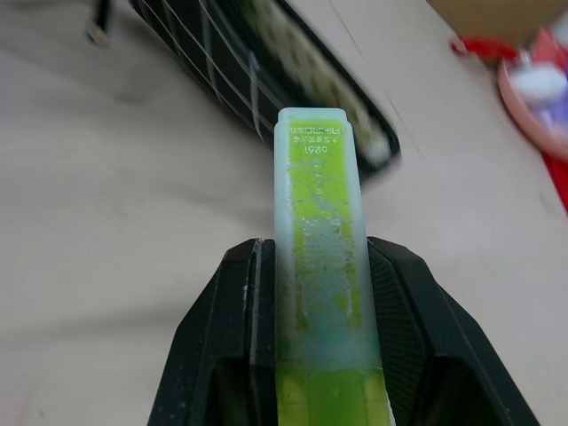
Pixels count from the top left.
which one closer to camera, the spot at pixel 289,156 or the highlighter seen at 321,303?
the highlighter seen at 321,303
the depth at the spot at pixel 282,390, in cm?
7.3 cm
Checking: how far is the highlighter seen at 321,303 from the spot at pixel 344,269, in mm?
10 mm
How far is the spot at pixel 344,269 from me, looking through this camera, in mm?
85 mm
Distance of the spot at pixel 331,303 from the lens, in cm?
8.0 cm
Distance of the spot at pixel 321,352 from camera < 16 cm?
yes
